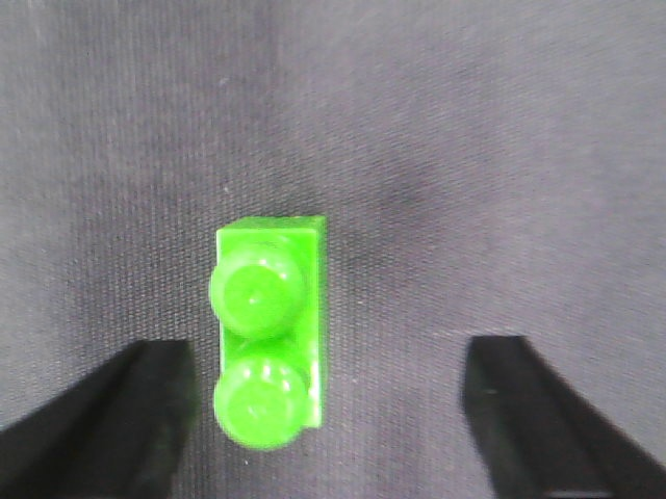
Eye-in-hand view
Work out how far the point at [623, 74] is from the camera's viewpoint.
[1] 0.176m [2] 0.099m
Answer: 1
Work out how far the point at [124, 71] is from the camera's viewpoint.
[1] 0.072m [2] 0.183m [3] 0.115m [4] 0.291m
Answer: 2
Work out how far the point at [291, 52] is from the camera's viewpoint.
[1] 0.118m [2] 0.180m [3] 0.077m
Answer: 2
